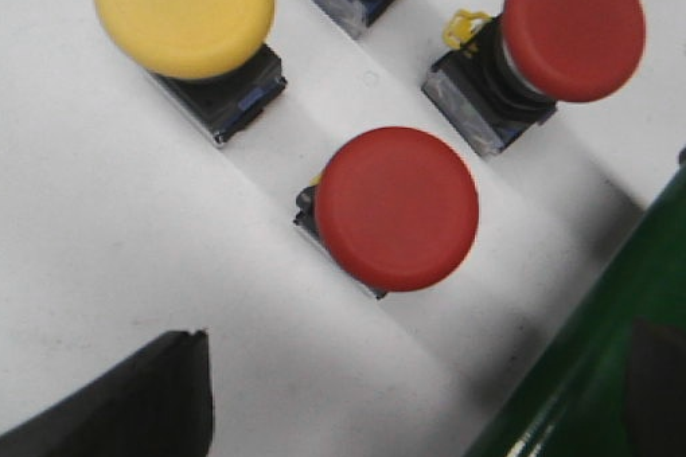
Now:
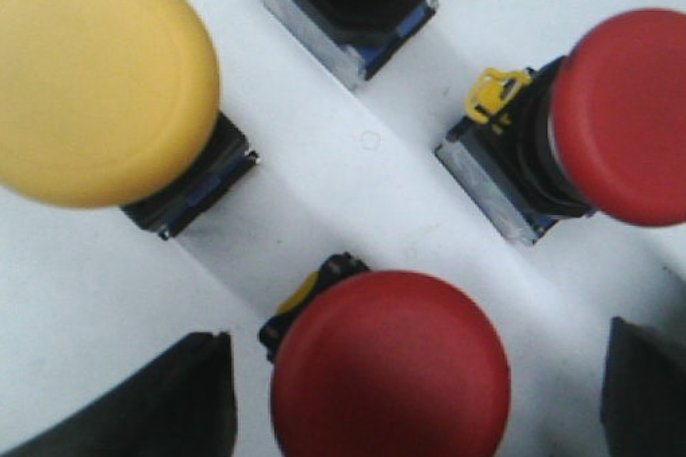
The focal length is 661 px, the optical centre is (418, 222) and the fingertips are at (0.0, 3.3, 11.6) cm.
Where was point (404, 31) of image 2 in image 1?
out of view
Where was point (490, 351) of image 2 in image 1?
[464, 181]
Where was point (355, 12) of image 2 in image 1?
out of view
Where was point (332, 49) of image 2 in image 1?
[341, 1]
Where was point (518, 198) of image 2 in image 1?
[487, 110]
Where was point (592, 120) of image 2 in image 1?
[529, 26]
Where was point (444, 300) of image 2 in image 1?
[431, 144]
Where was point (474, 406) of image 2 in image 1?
[452, 217]
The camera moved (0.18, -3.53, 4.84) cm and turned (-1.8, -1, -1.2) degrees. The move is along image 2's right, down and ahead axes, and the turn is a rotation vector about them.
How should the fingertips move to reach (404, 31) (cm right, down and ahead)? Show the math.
In image 1: out of view, so can't triangulate
Depth by eye: about 15.6 cm
Right of the camera = (x - centre x) * depth / focal length = (404 - 418) * 15.6 / 661 = -0.3 cm
Down from the camera = (y - centre y) * depth / focal length = (31 - 222) * 15.6 / 661 = -4.5 cm
Offset = (right, down, depth) - fingertips = (-0.3, -4.5, 15.6) - (0.0, 3.3, 11.6) = (-0.3, -7.8, 4.0) cm
Would closing now pinch that exact spot? no
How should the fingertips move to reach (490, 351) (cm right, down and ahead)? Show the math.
In image 1: (464, 181)
Lens distortion: small
With the camera's turn undone = (464, 181) rotated by (1.8, 1, 1.2) degrees = (477, 161)
Disparity in y = 161 - 351 = -190 px
Pixels from centre = 161 - 222 = -61 px
Depth = (focal length * move down - pixels from centre * move ahead) / disparity = (661 * (-3.53) - (-61) * 4.84) / (-190) = (-2333.33 - (-295.24)) / (-190) = -2038.09 / (-190) = 10.7 cm
Right of the camera = (x - centre x) * depth / focal length = (490 - 418) * 10.7 / 661 = 1.2 cm
Down from the camera = (y - centre y) * depth / focal length = (351 - 222) * 10.7 / 661 = 2.1 cm
Offset = (right, down, depth) - fingertips = (1.2, 2.1, 10.7) - (0.0, 3.3, 11.6) = (1.2, -1.2, -0.9) cm
Would closing now pinch that exact spot? maybe
